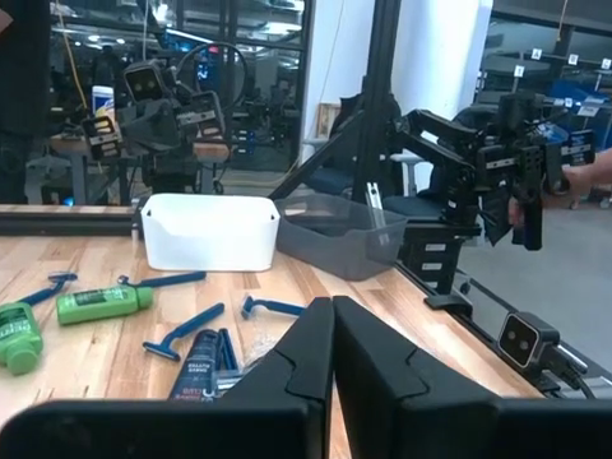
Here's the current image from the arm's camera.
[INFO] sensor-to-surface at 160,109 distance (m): 0.514
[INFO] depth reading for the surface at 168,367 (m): 0.383
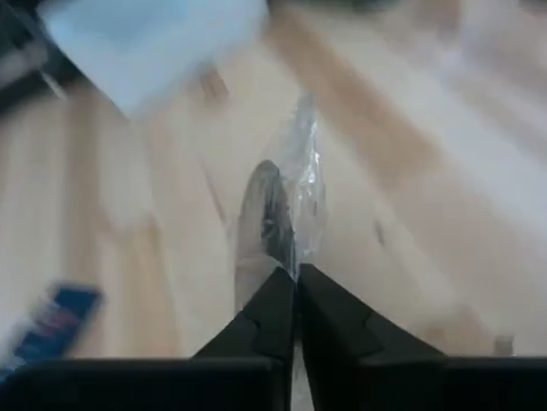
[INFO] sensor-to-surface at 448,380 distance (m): 0.036
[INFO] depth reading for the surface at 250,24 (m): 0.363
